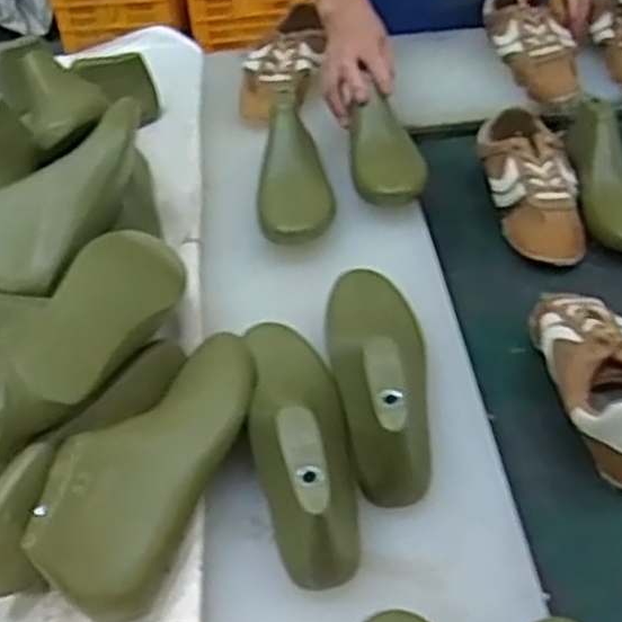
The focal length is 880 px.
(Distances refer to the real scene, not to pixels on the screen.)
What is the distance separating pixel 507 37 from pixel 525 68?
67 mm

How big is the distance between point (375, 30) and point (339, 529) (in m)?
0.674

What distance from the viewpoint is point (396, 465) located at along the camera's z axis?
0.608 m

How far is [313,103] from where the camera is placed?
3.700 feet

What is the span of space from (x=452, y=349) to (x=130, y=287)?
0.284 meters

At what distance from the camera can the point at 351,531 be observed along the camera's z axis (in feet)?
1.909

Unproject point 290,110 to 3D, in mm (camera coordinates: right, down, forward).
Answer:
(-23, -218, 981)

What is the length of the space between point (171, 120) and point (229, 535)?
684 millimetres

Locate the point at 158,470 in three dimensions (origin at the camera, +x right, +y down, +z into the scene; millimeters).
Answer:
(-105, 110, 600)

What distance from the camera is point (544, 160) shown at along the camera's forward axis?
99.0 centimetres

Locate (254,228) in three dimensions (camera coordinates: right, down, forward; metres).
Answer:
(-0.058, -0.084, 0.906)

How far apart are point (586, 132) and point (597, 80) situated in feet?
0.603

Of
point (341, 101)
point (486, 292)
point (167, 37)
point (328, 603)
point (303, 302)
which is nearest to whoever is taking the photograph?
point (328, 603)

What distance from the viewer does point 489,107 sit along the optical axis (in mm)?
1177

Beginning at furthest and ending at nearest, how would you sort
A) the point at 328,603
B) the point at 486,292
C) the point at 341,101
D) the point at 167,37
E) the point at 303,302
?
the point at 167,37, the point at 341,101, the point at 486,292, the point at 303,302, the point at 328,603

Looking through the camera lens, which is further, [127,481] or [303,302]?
[303,302]

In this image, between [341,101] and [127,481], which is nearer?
[127,481]

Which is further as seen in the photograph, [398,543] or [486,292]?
[486,292]

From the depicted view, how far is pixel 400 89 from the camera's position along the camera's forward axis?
1294 mm

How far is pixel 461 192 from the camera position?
3.551 feet

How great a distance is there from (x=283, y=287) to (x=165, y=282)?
136mm

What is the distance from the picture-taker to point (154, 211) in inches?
38.25

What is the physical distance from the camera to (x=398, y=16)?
1.275 m
